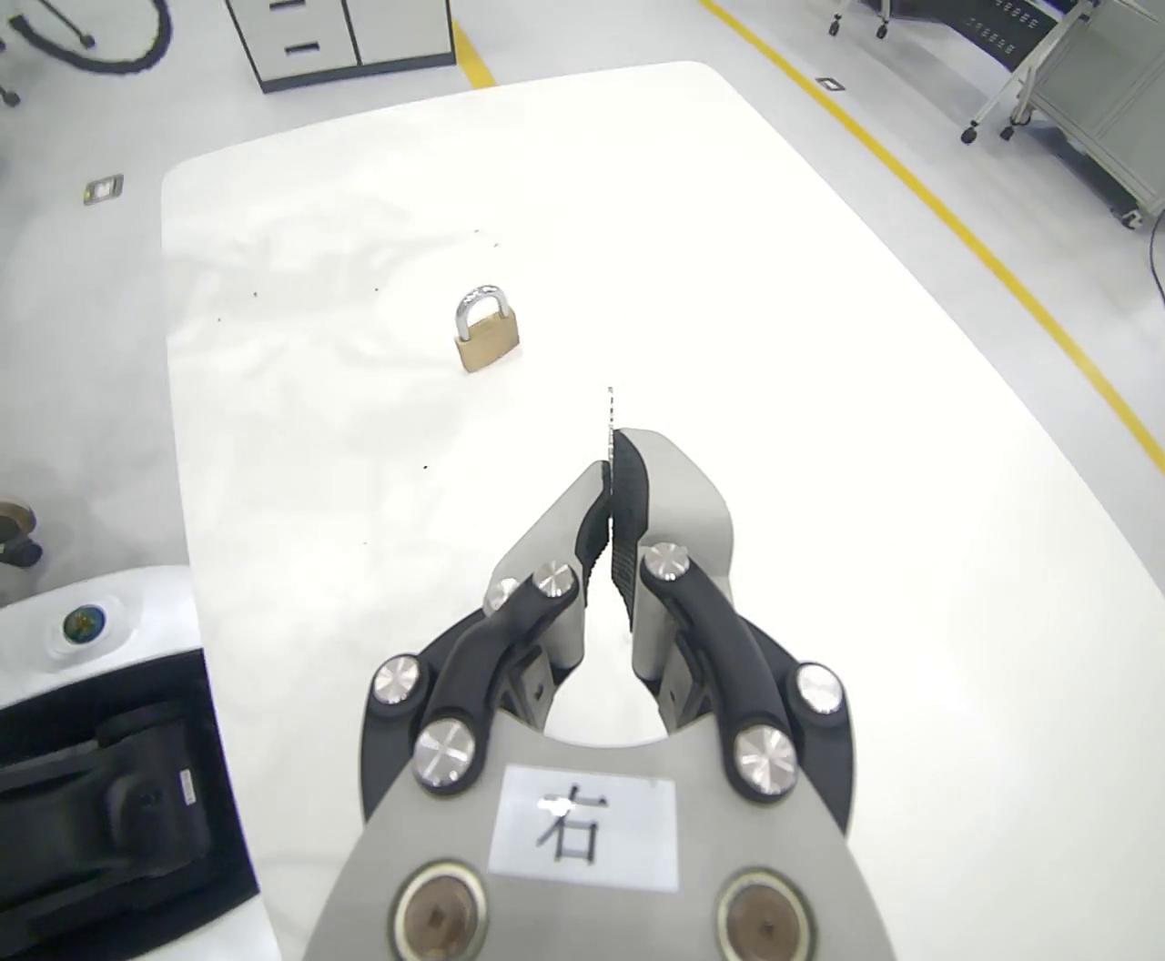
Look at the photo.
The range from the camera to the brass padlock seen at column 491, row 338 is 30 cm.
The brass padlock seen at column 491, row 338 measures 4 cm across.
